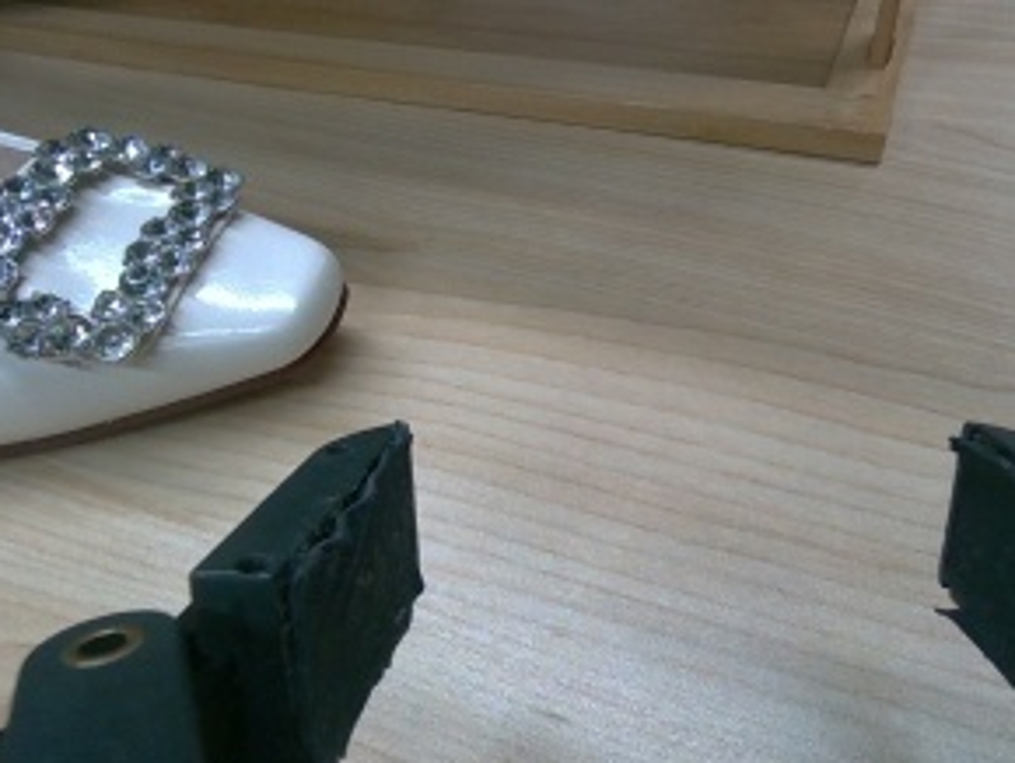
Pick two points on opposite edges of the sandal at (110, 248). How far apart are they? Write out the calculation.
Physical size ≈ 6.4 cm
Edges: (110, 134), (110, 428)
Size in pixels = 428 - 134 = 294 px
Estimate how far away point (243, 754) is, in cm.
6.5
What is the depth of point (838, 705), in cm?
12.3
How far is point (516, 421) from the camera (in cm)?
16.5
